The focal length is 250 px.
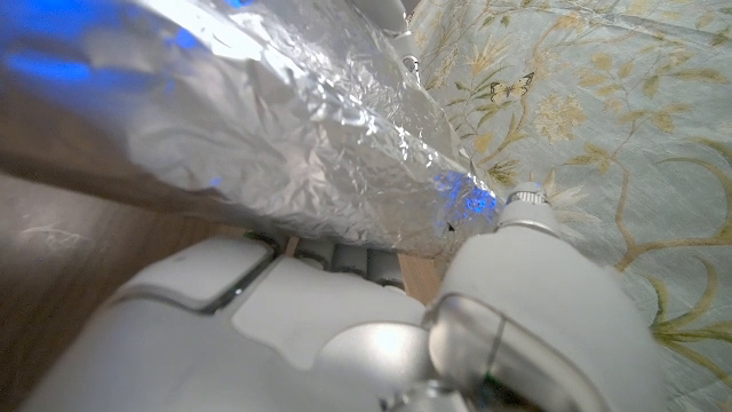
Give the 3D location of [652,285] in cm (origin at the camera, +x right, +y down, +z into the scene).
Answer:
(35.7, 8.3, 32.1)

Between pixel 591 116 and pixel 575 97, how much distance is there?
1.77 inches

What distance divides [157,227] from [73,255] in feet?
0.139

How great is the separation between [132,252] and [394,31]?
24.3 centimetres

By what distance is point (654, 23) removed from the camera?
40.2 centimetres

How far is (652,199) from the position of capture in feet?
1.119

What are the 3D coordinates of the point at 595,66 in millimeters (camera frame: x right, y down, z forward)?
(383, -233, 432)

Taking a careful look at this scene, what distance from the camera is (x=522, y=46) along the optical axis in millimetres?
536

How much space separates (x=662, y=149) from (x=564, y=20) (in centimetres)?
30.9

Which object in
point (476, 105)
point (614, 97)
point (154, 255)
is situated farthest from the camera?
point (476, 105)

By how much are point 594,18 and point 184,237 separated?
0.698 m

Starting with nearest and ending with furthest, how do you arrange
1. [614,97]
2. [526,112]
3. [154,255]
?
[154,255] → [614,97] → [526,112]

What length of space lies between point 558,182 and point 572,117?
4.29 inches

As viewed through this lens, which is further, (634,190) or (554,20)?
(554,20)

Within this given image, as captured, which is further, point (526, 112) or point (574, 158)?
point (526, 112)

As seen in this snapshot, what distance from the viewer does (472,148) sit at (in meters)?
0.556

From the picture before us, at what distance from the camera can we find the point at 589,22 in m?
0.465

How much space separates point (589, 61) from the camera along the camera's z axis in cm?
44.1

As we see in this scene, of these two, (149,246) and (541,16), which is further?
(541,16)

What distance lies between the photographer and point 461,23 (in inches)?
27.13

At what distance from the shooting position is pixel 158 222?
0.167m

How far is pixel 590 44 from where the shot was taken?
1.474ft

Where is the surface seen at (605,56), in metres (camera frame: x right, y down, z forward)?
(0.395, -0.246, 0.427)
